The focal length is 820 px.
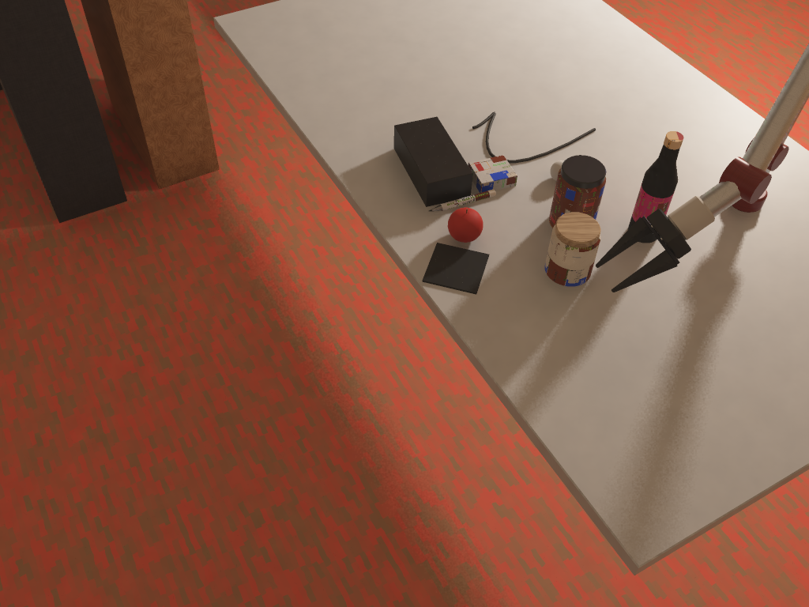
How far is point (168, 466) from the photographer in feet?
7.260

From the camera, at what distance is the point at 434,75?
1938 mm

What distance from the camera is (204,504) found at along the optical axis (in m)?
2.143

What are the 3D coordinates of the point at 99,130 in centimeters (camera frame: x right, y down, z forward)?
(-97.9, -55.5, 265.1)

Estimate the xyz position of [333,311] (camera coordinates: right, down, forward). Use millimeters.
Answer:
(-224, 26, 2580)

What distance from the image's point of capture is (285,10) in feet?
6.937

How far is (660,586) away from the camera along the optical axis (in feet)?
6.635

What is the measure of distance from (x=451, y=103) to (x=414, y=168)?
0.298m

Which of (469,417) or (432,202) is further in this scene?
(469,417)

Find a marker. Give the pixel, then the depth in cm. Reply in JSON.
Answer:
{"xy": [464, 201], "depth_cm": 163.6}

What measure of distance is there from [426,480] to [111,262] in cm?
128.8

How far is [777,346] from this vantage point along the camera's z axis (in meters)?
1.424

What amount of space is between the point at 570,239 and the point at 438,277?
0.250 metres

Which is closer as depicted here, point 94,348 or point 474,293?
point 474,293

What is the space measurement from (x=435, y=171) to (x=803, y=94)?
65.4cm

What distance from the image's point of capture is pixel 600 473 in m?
1.256

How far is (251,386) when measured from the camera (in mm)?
2390

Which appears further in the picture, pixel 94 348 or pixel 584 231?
pixel 94 348
